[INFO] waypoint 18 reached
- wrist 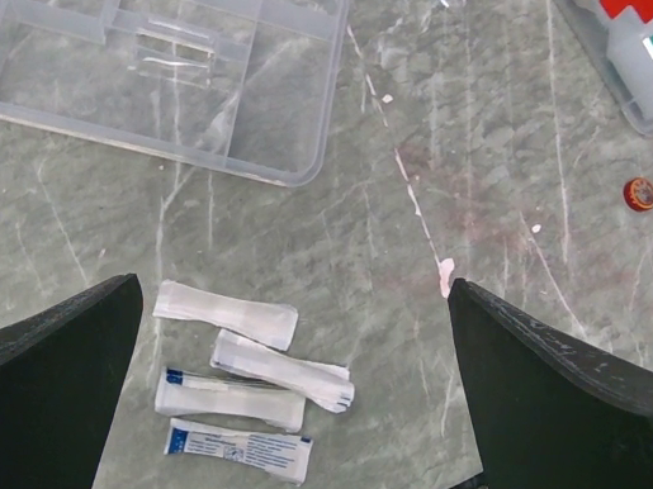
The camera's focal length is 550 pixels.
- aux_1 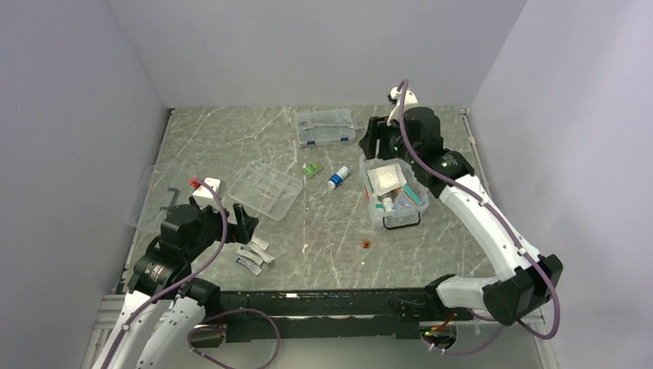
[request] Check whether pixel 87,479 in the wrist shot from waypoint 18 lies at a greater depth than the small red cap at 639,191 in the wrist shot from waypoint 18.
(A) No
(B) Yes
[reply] A
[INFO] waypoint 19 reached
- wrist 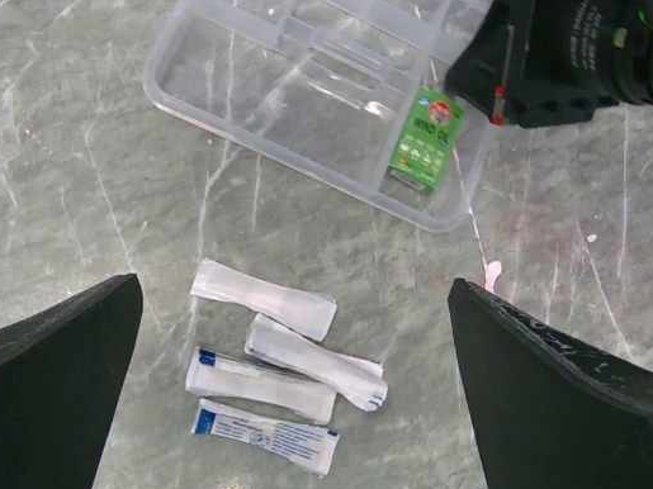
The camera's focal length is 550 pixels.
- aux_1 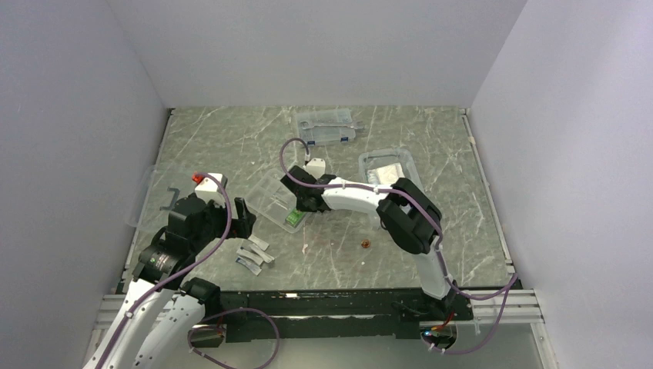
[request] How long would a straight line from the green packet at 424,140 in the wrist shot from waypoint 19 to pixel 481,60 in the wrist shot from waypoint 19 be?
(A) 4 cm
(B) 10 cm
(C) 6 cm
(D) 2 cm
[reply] C
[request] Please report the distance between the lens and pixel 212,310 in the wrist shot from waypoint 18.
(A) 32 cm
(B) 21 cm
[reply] A
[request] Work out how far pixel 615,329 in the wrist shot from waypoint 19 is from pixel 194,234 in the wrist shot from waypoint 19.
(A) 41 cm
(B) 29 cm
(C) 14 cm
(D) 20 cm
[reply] B
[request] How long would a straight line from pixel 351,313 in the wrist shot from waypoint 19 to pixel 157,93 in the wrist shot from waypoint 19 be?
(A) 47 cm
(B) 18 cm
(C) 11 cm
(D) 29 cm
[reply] B
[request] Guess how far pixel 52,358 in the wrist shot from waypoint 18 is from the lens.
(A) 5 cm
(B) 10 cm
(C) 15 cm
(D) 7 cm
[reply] B
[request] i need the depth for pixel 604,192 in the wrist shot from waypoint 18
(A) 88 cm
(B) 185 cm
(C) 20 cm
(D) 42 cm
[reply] D
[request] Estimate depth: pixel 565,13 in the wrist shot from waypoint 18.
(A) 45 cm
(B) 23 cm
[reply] A
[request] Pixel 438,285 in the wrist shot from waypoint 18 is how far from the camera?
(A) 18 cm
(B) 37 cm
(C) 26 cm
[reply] B
